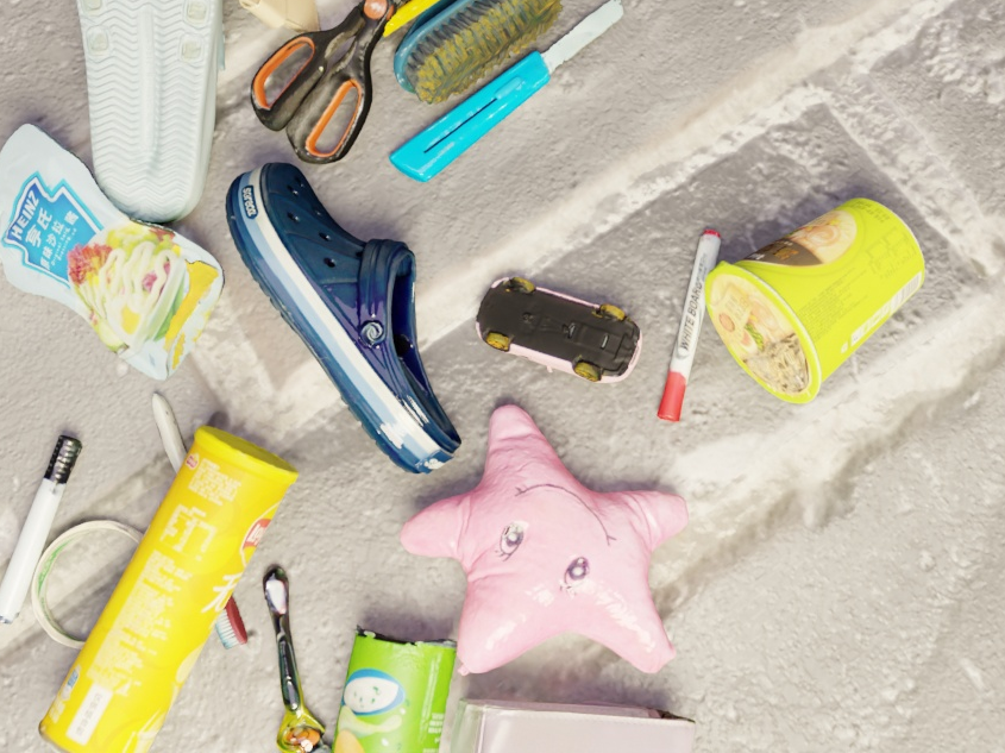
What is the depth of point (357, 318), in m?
0.702
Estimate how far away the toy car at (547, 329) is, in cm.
78.2
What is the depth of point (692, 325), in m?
0.784
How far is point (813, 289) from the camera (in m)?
0.704
